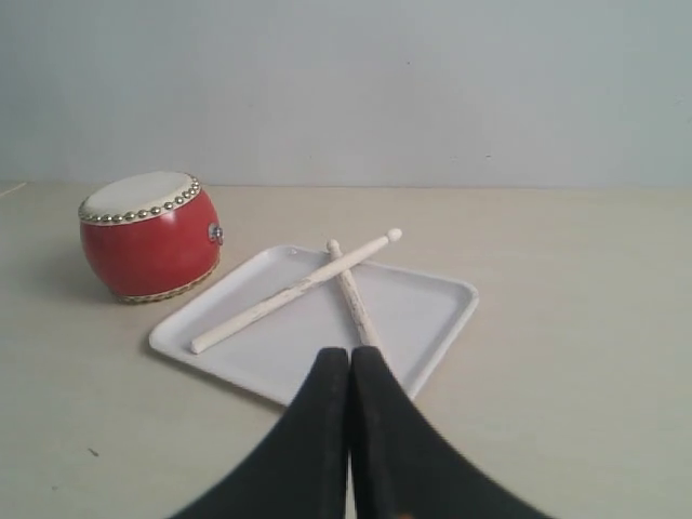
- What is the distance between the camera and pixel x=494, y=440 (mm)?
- 350 millimetres
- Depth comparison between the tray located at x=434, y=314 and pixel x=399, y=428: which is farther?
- the tray located at x=434, y=314
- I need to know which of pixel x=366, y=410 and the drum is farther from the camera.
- the drum
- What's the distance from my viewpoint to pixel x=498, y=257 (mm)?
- 546 millimetres
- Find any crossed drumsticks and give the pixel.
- x=287, y=293
